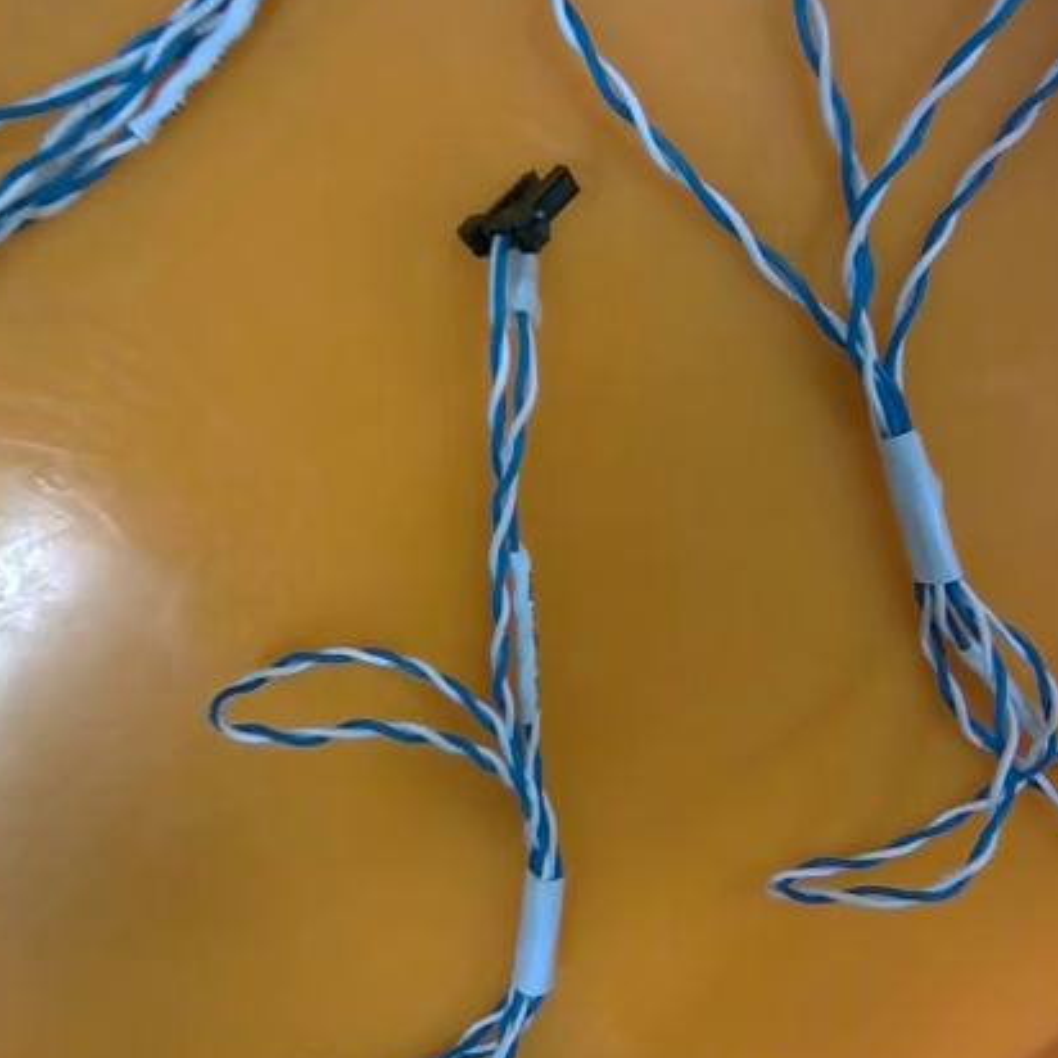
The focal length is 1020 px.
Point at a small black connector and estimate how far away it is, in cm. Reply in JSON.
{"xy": [517, 209], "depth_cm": 10.8}
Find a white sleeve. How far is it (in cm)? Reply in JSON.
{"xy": [537, 933], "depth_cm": 14.4}
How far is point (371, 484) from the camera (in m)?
0.126
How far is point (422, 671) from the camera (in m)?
0.132
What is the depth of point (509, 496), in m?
0.122
